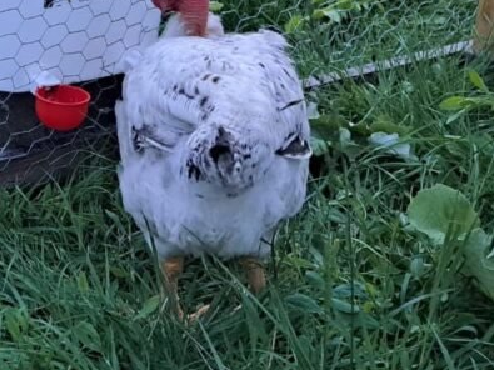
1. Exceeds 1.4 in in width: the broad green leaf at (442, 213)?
yes
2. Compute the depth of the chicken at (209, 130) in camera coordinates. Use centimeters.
137 cm
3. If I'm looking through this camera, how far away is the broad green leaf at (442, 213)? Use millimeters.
1524 mm
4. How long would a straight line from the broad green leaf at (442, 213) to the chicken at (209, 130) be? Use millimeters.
308 mm
